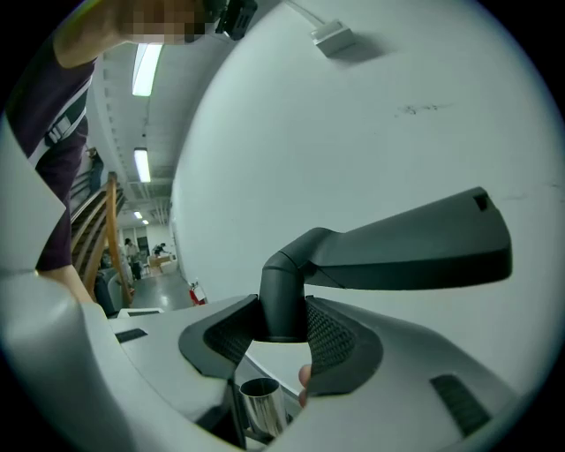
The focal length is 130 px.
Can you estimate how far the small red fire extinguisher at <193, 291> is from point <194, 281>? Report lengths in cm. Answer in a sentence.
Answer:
Measured point to point, point <194, 281> and the small red fire extinguisher at <193, 291> are 18.4 cm apart.
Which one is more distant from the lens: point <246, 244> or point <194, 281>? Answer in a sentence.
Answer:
Given point <246, 244> and point <194, 281>, the farther one from the lens is point <194, 281>.
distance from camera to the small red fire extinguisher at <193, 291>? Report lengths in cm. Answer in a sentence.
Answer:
Looking through the camera, the small red fire extinguisher at <193, 291> is about 109.9 cm away.
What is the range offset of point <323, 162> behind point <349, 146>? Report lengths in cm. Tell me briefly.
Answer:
Depth-wise, point <323, 162> exceeds point <349, 146> by 3.8 cm.
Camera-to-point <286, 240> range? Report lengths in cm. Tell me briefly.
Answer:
Point <286, 240> has a depth from the camera of 32.3 cm.
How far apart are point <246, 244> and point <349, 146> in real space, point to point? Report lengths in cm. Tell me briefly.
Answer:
The straight-line distance between point <246, 244> and point <349, 146> is 40.5 cm.
